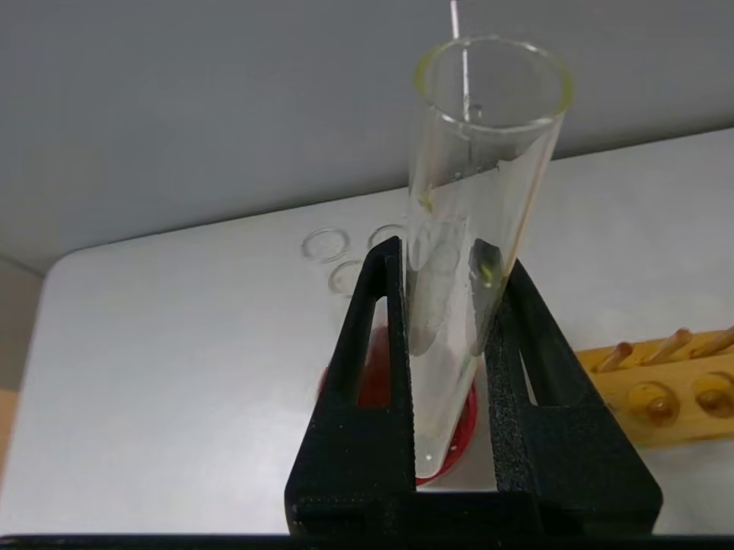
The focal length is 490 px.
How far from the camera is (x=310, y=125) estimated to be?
352 mm

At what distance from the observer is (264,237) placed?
16.69 inches

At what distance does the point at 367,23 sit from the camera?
0.280 m

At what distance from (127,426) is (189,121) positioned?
230 mm

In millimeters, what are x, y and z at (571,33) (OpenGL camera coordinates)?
(126, 149, -294)

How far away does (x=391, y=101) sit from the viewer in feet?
1.112

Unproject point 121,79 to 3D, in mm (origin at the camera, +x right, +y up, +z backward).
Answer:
(-145, 116, -300)

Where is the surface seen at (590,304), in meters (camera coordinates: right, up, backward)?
(0.157, -0.021, -0.337)

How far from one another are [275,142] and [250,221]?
0.093 metres

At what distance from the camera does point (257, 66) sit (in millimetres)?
302

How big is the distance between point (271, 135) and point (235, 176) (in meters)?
0.055

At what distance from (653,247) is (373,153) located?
0.718 ft

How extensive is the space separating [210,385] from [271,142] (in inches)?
7.37

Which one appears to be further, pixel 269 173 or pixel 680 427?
pixel 269 173

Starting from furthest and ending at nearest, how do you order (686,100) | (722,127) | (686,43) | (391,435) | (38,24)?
(722,127) → (686,100) → (686,43) → (38,24) → (391,435)

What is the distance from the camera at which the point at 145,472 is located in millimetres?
363

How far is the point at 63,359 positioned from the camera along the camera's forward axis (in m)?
0.418

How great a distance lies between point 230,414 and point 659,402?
28.0 centimetres

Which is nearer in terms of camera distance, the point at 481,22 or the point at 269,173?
the point at 481,22

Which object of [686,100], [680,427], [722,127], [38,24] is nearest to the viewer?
[680,427]

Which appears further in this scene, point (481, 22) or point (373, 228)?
point (373, 228)

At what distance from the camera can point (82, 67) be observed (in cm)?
29.0

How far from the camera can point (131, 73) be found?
296mm
